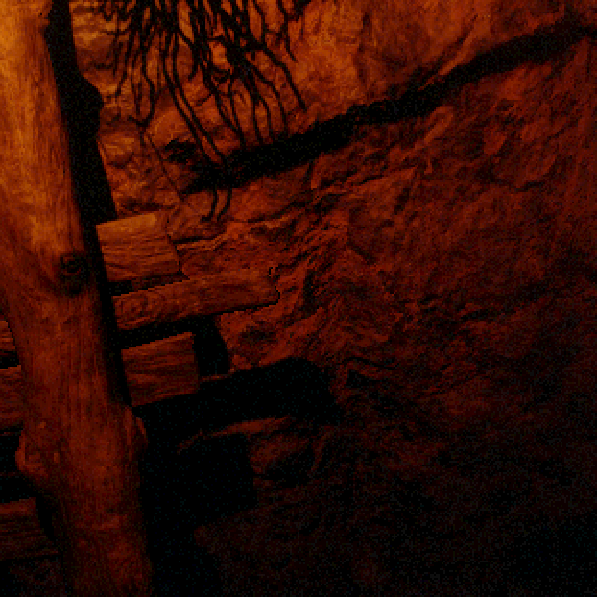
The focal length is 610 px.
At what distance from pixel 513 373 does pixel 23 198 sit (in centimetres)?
242

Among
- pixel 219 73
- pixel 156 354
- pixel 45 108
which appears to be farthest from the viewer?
pixel 219 73

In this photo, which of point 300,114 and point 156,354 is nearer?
point 156,354

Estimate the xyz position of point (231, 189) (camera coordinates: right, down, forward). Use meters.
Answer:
(-0.32, -0.51, 2.80)

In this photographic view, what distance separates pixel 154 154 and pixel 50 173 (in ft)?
2.34

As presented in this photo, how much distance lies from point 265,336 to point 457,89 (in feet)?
4.71

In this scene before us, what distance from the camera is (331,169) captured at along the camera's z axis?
111 inches

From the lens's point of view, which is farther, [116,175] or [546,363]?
[546,363]

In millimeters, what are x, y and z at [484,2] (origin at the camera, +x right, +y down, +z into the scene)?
(795, -1288, 2730)

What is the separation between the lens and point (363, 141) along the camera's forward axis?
109 inches

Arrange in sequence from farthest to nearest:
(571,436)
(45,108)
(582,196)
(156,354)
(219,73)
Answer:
(571,436) → (582,196) → (219,73) → (156,354) → (45,108)

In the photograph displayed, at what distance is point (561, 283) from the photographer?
10.4 ft

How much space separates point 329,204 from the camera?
2.89 metres

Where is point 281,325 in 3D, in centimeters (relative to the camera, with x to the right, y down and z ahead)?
(-10, 13, 297)

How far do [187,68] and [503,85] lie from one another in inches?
55.5

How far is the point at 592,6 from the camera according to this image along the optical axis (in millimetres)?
2913

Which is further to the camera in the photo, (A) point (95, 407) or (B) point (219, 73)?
(B) point (219, 73)

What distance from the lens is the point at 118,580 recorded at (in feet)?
6.94

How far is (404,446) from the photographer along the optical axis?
130 inches

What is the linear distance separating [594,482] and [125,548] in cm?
253

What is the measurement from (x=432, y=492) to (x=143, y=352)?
5.81 feet

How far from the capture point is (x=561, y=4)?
2.81m

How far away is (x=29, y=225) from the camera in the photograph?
2046 mm
